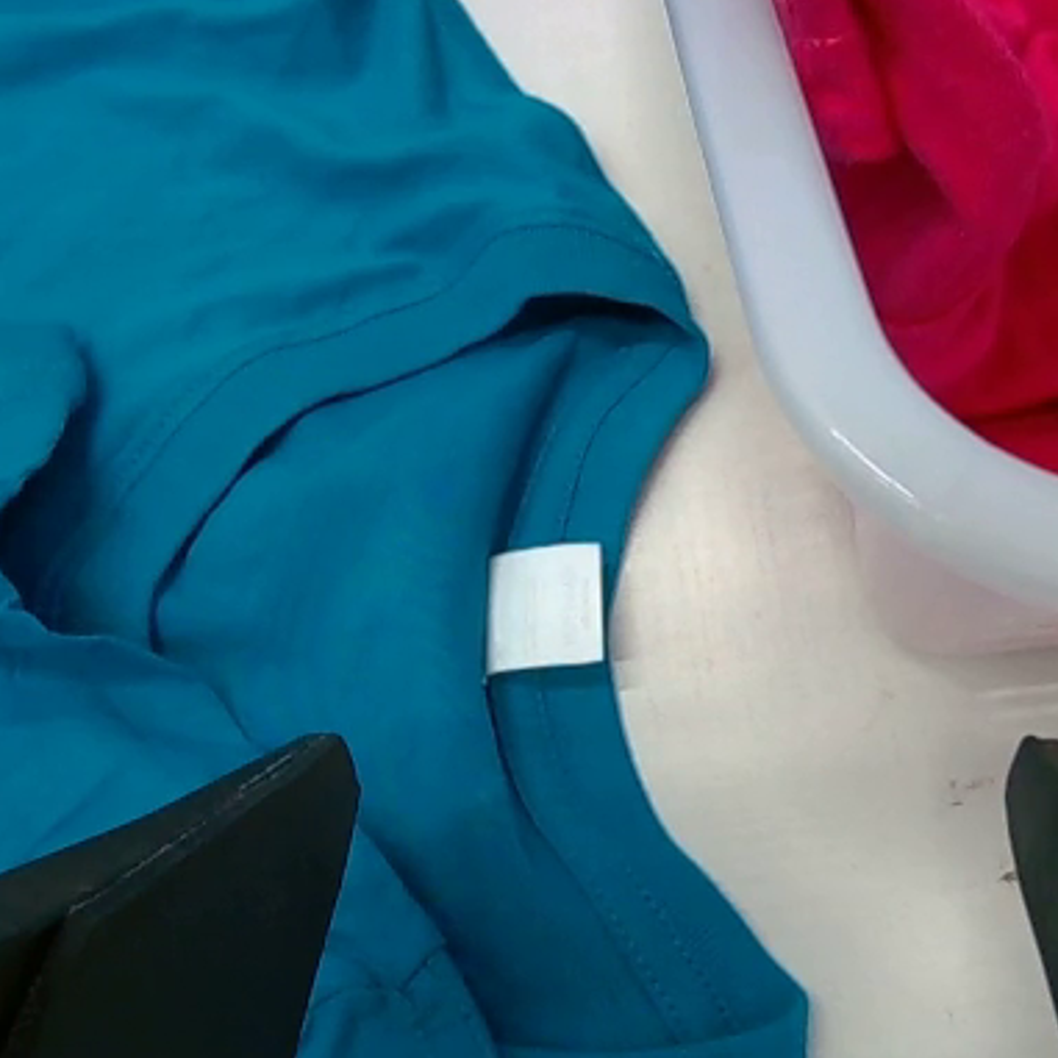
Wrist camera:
Question: For someone facing the lens head-on, which arm, left or right, could reach the white plastic basket located at column 964, row 476 without crossing their body?
Answer: left

Question: Taking min over x of the image's centre point and the white plastic basket located at column 964, row 476, which would be picked, the object or the centre?
Answer: the centre

